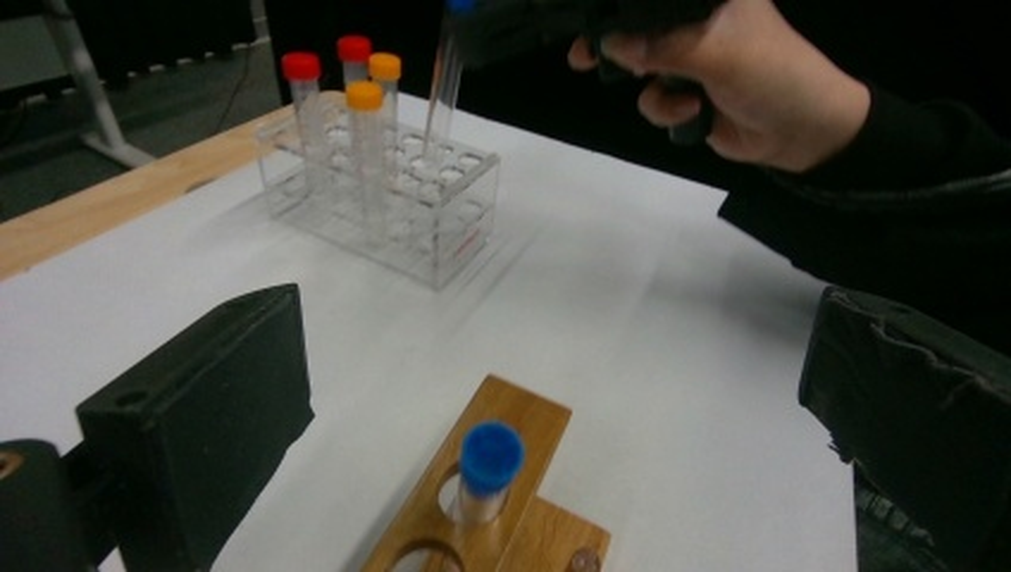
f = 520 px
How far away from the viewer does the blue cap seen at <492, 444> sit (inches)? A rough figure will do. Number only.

5

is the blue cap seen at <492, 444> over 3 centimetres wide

No

